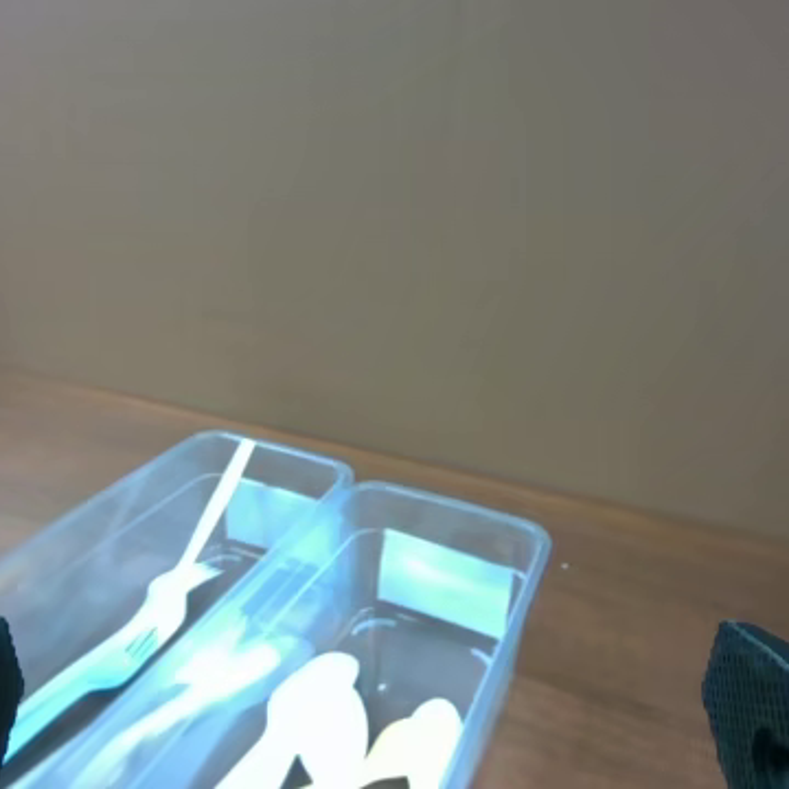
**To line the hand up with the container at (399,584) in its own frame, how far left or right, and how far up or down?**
You'd move 2.4 cm to the right and 25.0 cm down.

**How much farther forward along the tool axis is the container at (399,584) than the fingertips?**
Around 31.7 cm forward.

